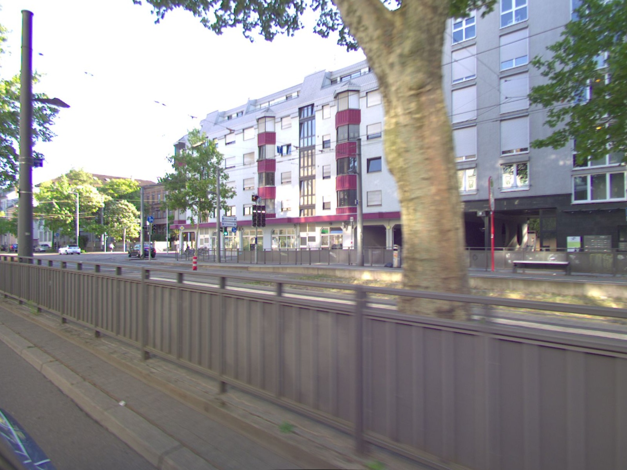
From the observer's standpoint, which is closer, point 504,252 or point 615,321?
point 615,321

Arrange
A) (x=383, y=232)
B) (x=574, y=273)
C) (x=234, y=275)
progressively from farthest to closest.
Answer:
(x=383, y=232) > (x=234, y=275) > (x=574, y=273)

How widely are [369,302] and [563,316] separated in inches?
172

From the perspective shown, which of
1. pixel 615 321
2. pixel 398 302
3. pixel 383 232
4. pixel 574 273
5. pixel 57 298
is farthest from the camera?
pixel 383 232

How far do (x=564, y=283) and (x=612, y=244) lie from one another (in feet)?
45.6

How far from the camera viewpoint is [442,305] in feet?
31.9

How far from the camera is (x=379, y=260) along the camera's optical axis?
64.0ft

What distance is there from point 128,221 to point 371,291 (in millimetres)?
73197

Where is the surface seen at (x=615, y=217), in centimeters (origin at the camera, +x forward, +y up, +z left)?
(2182, 94, -1711)

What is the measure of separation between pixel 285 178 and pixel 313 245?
299 inches

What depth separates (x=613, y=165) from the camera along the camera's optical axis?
76.7ft

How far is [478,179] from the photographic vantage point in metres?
26.9

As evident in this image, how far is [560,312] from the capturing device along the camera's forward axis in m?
8.56

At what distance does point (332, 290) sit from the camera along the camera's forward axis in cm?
1341

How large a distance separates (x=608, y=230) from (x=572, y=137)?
1160cm

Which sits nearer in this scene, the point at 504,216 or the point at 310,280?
the point at 310,280

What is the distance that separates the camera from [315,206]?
36.8 meters

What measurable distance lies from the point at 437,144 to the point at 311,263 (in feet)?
60.3

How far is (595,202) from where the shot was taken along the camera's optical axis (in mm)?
23943

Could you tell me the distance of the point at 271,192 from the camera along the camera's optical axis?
40493mm

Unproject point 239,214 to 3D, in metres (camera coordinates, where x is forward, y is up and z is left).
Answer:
(44.38, 2.21, 8.34)

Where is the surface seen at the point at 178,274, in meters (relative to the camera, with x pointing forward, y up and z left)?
(21.14, -2.05, 7.22)

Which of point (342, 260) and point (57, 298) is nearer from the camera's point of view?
point (57, 298)
